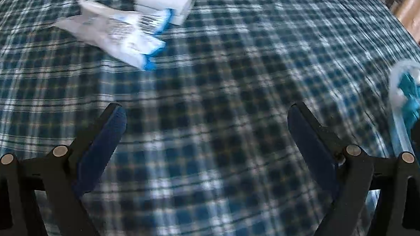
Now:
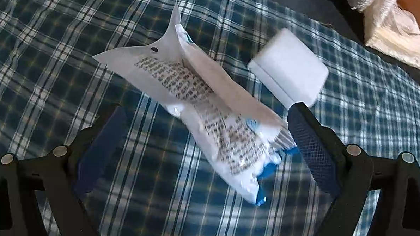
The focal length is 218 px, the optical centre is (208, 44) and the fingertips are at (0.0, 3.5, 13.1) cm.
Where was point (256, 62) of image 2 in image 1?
[136, 3]
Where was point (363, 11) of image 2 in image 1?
out of view
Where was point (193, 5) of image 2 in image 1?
out of view
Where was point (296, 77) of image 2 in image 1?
out of view
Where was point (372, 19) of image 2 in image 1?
out of view
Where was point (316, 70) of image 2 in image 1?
out of view
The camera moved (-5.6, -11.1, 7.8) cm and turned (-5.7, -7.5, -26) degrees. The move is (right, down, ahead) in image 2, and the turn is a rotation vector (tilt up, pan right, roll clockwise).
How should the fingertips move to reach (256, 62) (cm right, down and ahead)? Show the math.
Same point in image 1: (136, 3)
Lens distortion: small
Corrected for the turn = (136, 3) rotated by (5.7, 7.5, 26) degrees = (194, -39)
Parallax in y = -39 - 62 = -101 px
Pixels from centre = -39 - 44 = -83 px
Depth = (focal length × move down - pixels from centre × move ahead) / parallax = (218 × (-11.1) - (-83) × 7.8) / (-101) = (-2419.8 - (-647.4)) / (-101) = -1772.4 / (-101) = 17.5 cm
Right of the camera ≈ 4.0 cm
Down from the camera ≈ 1.5 cm
Offset = (right, down, depth) - fingertips = (4.0, 1.5, 17.5) - (0.0, 3.5, 13.1) = (4.0, -2.0, 4.4) cm
Between the fingers? no
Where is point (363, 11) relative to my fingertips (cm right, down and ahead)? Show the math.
Same point in image 1: out of view, so can't triangulate
Depth ≈ 24.8 cm
Right of the camera ≈ 21.8 cm
Down from the camera ≈ -4.7 cm
Offset = (right, down, depth) - fingertips = (21.8, -4.7, 24.8) - (0.0, 3.5, 13.1) = (21.8, -8.2, 11.7) cm
Between the fingers? no
